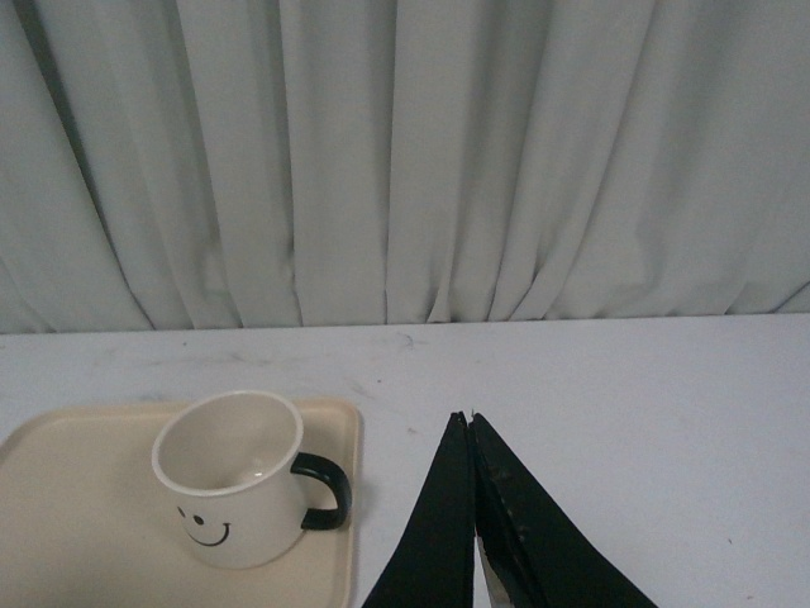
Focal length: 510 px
1. Which way should a virtual pan shift the view, right or left, so that the mug drifts toward the edge?
A. left
B. right
B.
2. Which of the image's two halves, left or right, should you print if you want the mug out of the print?
A. left
B. right
B.
